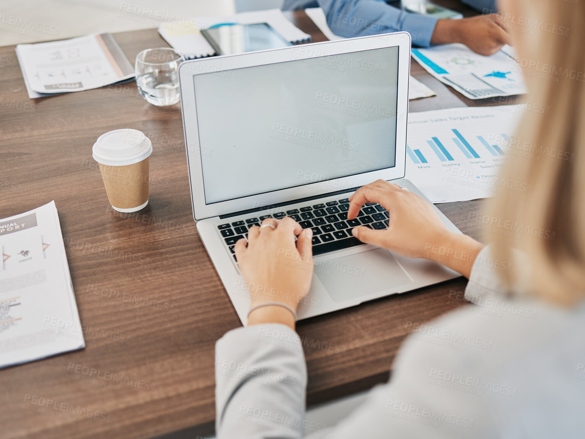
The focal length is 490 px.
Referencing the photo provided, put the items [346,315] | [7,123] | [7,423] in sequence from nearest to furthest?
[7,423] → [346,315] → [7,123]

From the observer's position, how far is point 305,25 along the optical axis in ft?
5.30

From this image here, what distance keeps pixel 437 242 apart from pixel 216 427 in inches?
17.0

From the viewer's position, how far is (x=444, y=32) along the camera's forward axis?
1513 mm

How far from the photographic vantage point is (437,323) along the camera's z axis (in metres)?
0.69

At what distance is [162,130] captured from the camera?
114 cm

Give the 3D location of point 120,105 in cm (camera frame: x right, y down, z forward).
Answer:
(-43, -28, 122)

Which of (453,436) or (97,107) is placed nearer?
(453,436)

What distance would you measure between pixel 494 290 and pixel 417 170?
390 mm

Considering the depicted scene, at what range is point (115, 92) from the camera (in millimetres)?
1274

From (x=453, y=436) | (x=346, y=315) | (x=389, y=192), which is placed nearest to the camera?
(x=453, y=436)

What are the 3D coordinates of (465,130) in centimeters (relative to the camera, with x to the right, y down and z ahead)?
(42, -22, 117)

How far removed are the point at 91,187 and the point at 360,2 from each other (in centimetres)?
112

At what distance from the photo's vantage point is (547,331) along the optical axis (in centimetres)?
45

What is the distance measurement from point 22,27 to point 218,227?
12.8ft

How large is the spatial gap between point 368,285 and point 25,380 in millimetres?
480

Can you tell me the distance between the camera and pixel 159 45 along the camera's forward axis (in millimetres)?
1466

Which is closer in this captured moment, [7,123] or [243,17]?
[7,123]

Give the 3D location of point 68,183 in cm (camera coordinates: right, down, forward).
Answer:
(-44, -7, 96)

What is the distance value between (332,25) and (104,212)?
1.04 metres

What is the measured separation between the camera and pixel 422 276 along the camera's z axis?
764mm

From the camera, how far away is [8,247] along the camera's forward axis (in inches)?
31.1

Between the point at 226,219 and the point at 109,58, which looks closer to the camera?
the point at 226,219
